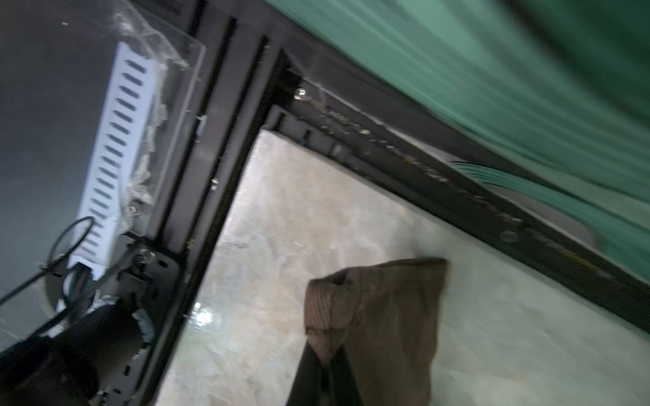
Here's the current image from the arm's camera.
1. How far back from the lens is the spot at column 184, row 196?
a. 11 centimeters b. 45 centimeters c. 23 centimeters
c
2. Give me the range from the camera to the spot at column 296, row 104.
a. 25 centimeters b. 53 centimeters c. 232 centimeters d. 111 centimeters
a
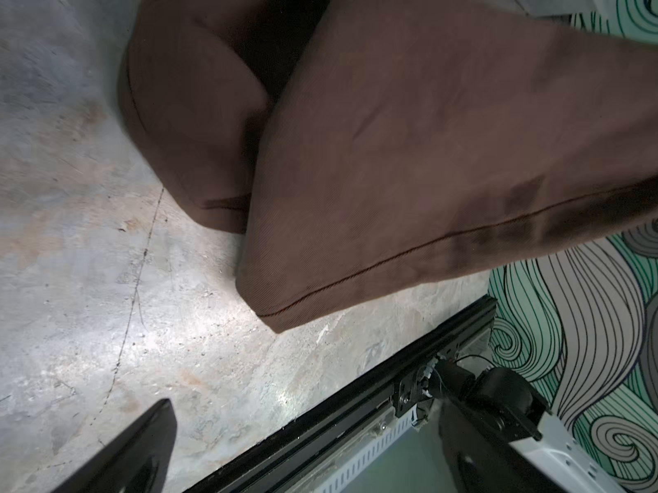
3. How far back from the lens is the spot at column 254, row 176?
a. 16 centimeters b. 35 centimeters
a
4. Give me the range from the camera to the spot at column 347, row 275.
a. 40 centimeters b. 73 centimeters c. 21 centimeters d. 135 centimeters
c
